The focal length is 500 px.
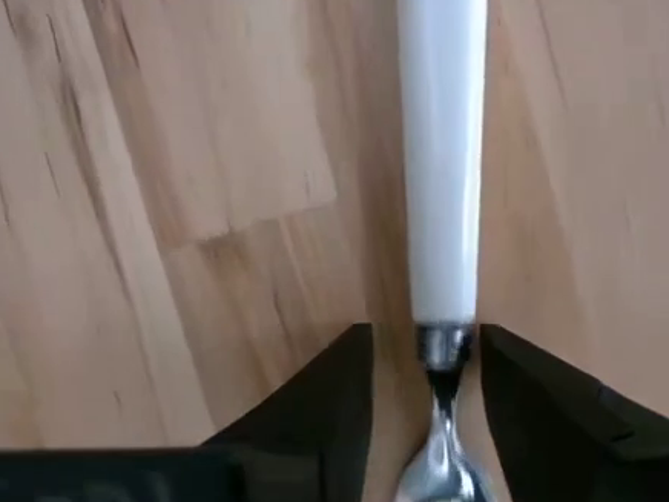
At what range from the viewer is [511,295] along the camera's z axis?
0.328 ft

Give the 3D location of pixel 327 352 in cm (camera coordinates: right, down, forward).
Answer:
(-0.1, 1.8, 8.9)

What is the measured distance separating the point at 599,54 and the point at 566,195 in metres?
0.028

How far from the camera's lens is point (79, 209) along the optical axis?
0.117 m

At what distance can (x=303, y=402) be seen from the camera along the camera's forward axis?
0.069 m

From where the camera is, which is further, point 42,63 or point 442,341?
point 42,63

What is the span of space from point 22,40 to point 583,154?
0.402 feet

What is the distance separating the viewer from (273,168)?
4.23 inches

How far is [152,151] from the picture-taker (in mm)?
112

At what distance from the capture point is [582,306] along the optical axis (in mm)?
97

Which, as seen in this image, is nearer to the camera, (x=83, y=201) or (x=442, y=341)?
(x=442, y=341)

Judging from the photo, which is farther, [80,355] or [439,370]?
[80,355]

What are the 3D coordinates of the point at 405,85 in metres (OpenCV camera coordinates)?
(0.013, -0.030, 0.091)

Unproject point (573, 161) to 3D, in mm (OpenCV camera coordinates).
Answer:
(48, -18, 95)

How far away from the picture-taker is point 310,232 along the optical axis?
0.107 meters

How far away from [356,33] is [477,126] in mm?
33

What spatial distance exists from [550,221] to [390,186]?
1.31 inches

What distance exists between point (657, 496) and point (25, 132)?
0.133 metres

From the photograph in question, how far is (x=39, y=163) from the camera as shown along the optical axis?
11.8 cm

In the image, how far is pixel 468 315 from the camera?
95 millimetres
